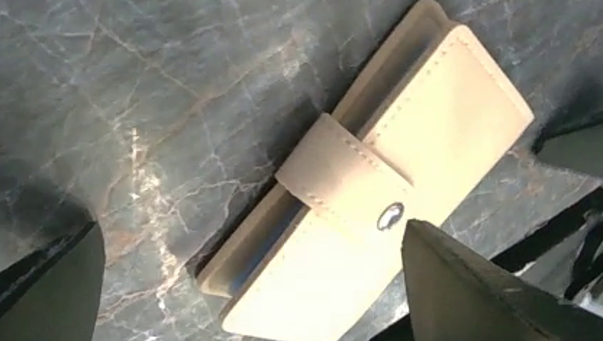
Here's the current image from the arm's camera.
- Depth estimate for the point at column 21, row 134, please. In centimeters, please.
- Roughly 12.2 cm.
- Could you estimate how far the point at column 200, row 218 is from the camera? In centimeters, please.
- Roughly 16.9 cm.
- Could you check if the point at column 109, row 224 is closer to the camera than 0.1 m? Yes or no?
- No.
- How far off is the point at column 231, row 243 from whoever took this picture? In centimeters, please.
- Roughly 18.0 cm.
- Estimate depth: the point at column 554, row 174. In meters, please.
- Roughly 0.304 m.
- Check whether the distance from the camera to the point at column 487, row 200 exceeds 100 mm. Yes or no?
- Yes.
